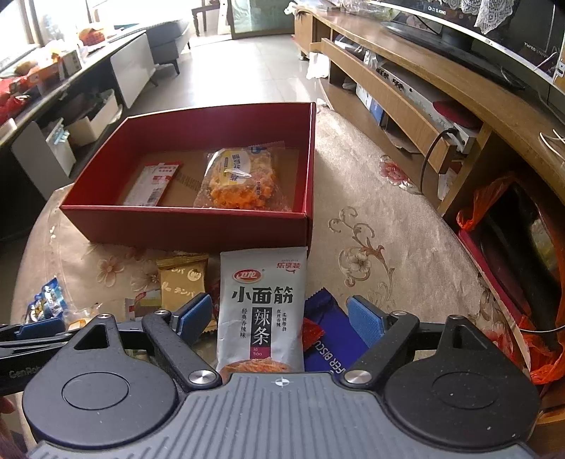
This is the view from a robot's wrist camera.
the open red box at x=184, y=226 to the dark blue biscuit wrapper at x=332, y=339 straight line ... 0.150 m
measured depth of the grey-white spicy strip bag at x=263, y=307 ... 0.179 m
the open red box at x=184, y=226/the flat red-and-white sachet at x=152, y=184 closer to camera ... the open red box
